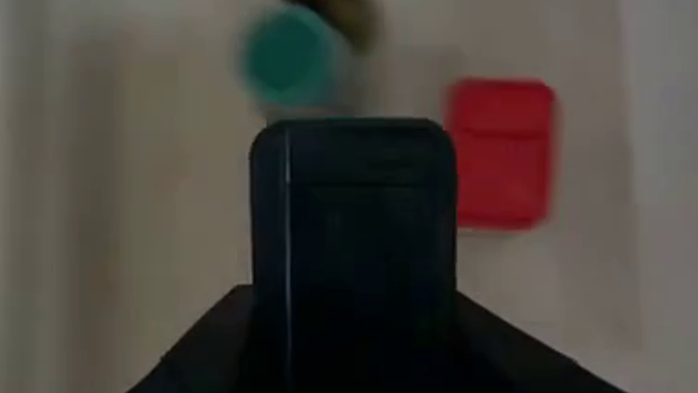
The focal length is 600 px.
**Which of the point at 81,10 and the point at 406,292 is the camera farther from?
A: the point at 406,292 B: the point at 81,10**
B

**the depth at the black boxy tin at 351,250?
A: 5.0 in B: 3.2 in**
B

**the point at 465,43 or the point at 542,157 nearer to camera
A: the point at 542,157 B: the point at 465,43**
A

**which is nearer, the point at 575,177 or the point at 357,219
A: the point at 357,219 B: the point at 575,177**
A

**Depth reading at the point at 182,327?
A: 13.9 in B: 7.1 in C: 27.1 in D: 52.9 in**
A

**Estimate the distance that separates the black boxy tin at 351,250 and the point at 575,177.
A: 6.5 in B: 10.9 in**
B

